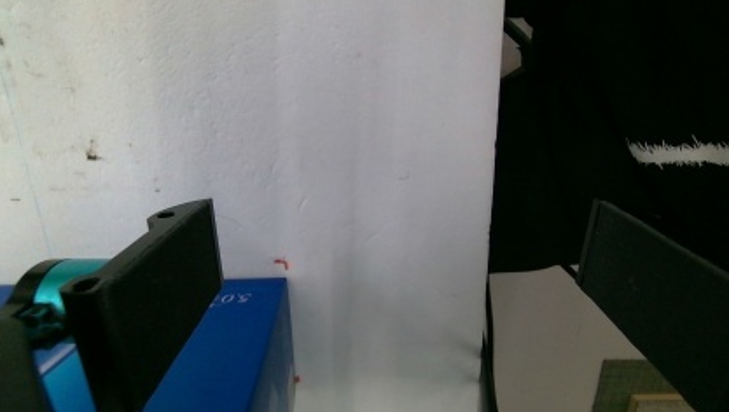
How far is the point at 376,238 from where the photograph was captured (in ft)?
0.866

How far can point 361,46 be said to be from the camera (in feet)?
0.760

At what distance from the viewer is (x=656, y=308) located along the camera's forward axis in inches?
2.95

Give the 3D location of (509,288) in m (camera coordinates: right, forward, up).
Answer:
(0.430, 1.124, -0.246)

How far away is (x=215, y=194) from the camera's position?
248mm

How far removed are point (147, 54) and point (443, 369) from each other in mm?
298

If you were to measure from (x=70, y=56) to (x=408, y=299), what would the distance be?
0.263 metres

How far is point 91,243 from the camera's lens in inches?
9.82

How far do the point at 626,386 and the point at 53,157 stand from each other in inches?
65.65

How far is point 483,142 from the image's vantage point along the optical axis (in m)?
0.252

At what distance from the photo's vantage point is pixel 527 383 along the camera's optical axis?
1245 millimetres

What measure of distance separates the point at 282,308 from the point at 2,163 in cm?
19.4

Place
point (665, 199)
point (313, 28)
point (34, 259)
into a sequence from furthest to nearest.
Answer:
point (665, 199) > point (34, 259) > point (313, 28)

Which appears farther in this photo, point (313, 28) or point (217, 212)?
point (217, 212)

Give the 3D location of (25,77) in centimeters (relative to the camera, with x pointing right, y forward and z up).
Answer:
(-20.0, 22.2, 7.6)

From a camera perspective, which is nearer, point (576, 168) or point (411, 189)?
point (411, 189)

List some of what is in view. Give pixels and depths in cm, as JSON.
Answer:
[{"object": "blue box", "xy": [231, 353], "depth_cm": 18.6}]

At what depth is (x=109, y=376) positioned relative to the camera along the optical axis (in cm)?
6.2
